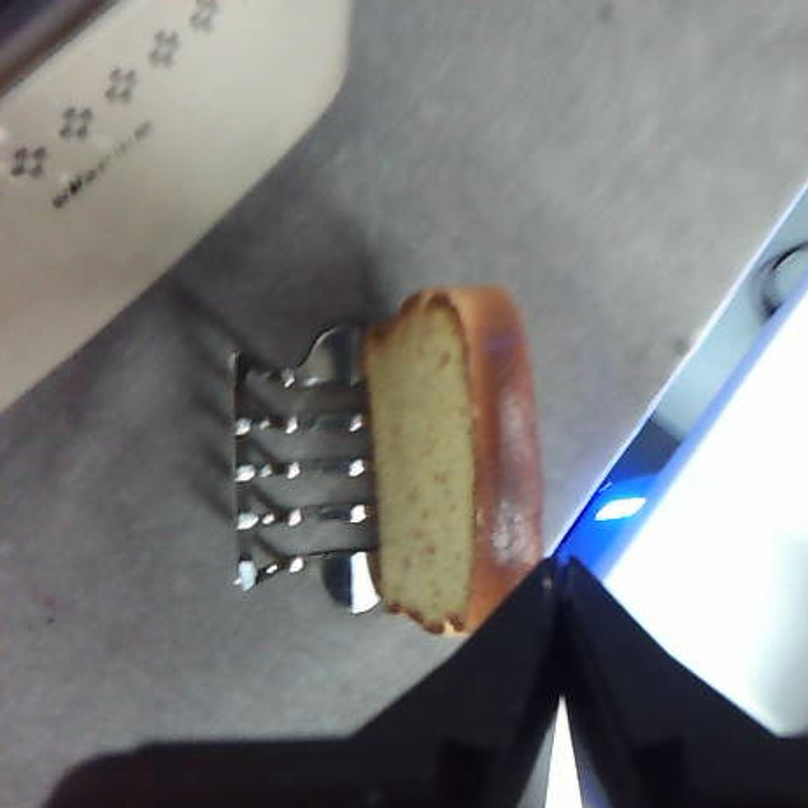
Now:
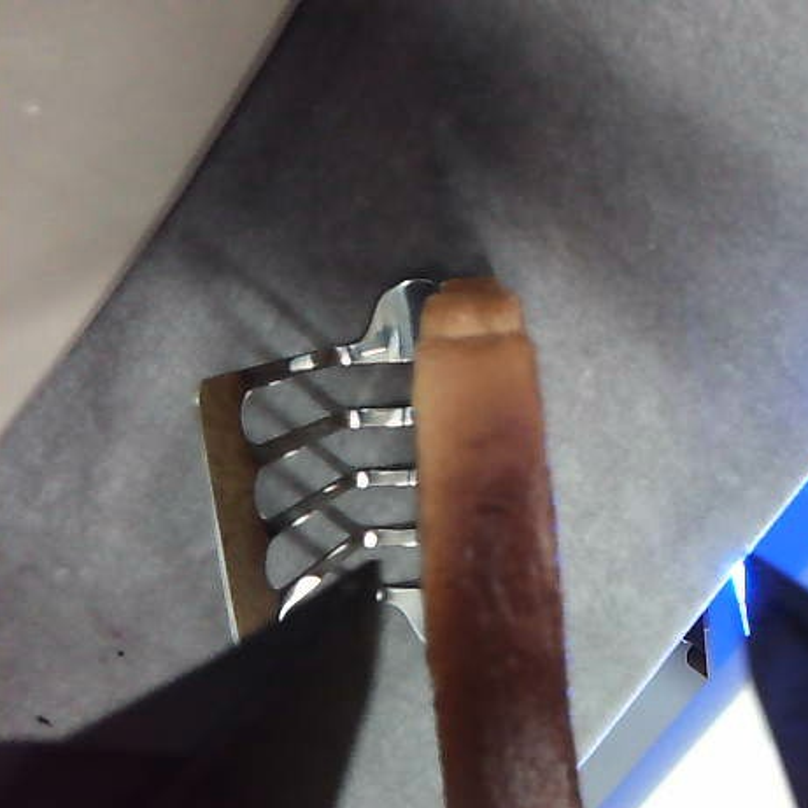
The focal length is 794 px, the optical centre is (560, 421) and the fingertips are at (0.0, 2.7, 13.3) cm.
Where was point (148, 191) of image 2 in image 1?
[181, 240]
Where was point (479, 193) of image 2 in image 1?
[394, 277]
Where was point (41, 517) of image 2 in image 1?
out of view
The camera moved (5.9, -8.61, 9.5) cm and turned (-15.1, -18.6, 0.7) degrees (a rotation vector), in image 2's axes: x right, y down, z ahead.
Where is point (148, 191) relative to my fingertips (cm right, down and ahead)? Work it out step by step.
Match in image 1: (181, 240)
Lens distortion: small
With the camera's turn undone = (181, 240) rotated by (15.1, 18.6, -0.7) degrees = (441, 33)
Disparity in x = 441 - 148 = 293 px
Pixels from centre = 441 - 560 = -119 px
Depth = (focal length · move right - pixels from centre · move ahead) / disparity = (794 · 5.9 - (-119) · 9.5) / 293 = (4684.6 - (-1130.5)) / 293 = 5815.1 / 293 = 19.8 cm
Right of the camera = (x - centre x) · depth / focal length = (148 - 560) · 19.8 / 794 = -10.3 cm
Down from the camera = (y - centre y) · depth / focal length = (191 - 421) · 19.8 / 794 = -5.7 cm
From the fingertips = (right, down, depth) - fingertips = (-10.3, -5.7, 19.8) - (0.0, 2.7, 13.3) = (-10.3, -8.4, 6.5) cm
Would the fingertips close on that exact spot? no
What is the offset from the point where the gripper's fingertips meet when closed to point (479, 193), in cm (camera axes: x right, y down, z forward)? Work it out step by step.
Match in image 1: (394, 277)
Lens distortion: small
With the camera's turn undone = (394, 277) rotated by (15.1, 18.6, -0.7) degrees = (650, 48)
Disparity in x = 650 - 479 = 171 px
Pixels from centre = 650 - 560 = 90 px
Depth = (focal length · move right - pixels from centre · move ahead) / disparity = (794 · 5.9 - 90 · 9.5) / 171 = (4684.6 - 855) / 171 = 3829.6 / 171 = 22.4 cm
Right of the camera = (x - centre x) · depth / focal length = (479 - 560) · 22.4 / 794 = -2.3 cm
Down from the camera = (y - centre y) · depth / focal length = (193 - 421) · 22.4 / 794 = -6.4 cm
From the fingertips = (right, down, depth) - fingertips = (-2.3, -6.4, 22.4) - (0.0, 2.7, 13.3) = (-2.3, -9.1, 9.1) cm
Would the fingertips close on that exact spot? no
